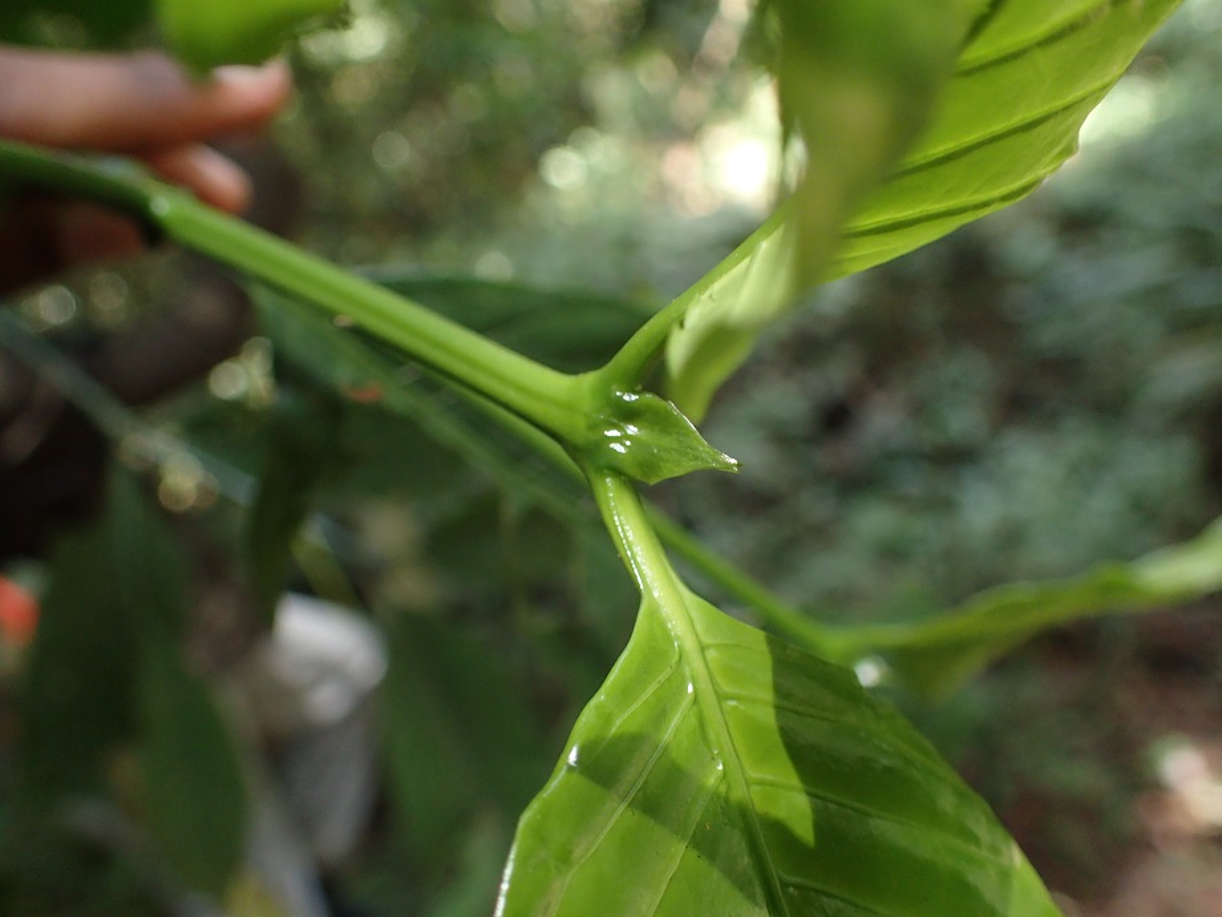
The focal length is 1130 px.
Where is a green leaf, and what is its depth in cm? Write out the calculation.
Location: (756, 798)
Endpoints: (557, 770), (1011, 841)
Size in the image = √((1011 − 557)² + (841 − 770)²) = 460 px
Real size ≈ 5.8 cm
Depth = focal length × real size ÷ size in the image = 1130 × 5.8 ÷ 460 = 14.2 cm
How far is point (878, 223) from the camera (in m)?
0.138
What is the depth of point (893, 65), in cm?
11.1
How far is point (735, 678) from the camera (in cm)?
14.7
